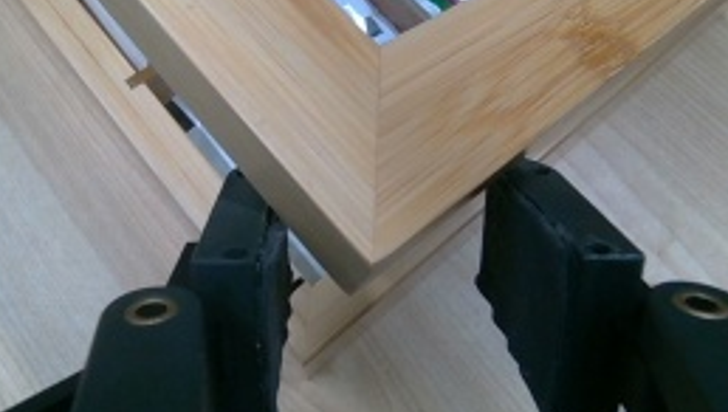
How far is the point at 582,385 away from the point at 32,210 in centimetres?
19.6

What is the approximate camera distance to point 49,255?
8.14 inches

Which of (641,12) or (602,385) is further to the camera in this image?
(641,12)

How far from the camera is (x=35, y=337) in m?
0.199

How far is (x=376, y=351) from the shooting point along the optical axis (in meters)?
0.207

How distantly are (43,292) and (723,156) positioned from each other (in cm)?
25.2

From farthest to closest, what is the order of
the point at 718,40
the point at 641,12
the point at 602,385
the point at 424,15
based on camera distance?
the point at 718,40
the point at 424,15
the point at 641,12
the point at 602,385

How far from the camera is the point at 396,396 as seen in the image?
0.203 meters

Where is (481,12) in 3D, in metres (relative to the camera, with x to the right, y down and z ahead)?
(0.018, -0.030, 0.094)

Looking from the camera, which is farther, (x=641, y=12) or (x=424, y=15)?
(x=424, y=15)

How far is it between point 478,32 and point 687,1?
4.4cm

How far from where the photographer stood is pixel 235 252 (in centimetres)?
7.4

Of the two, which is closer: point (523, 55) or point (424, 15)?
point (523, 55)

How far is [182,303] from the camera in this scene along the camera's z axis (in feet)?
0.226

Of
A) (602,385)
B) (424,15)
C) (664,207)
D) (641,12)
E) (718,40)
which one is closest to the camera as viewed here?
(602,385)

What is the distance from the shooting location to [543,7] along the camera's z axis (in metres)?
0.097

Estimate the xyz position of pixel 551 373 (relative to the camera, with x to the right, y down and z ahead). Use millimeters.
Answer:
(23, 21, 80)

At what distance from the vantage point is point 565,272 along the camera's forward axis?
0.074 metres

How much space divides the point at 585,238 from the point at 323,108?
3.7 centimetres

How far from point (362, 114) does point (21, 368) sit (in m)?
0.170

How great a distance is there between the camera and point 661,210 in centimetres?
23.0

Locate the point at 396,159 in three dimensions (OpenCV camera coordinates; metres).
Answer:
(0.004, -0.006, 0.081)

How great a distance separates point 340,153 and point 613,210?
0.176 m
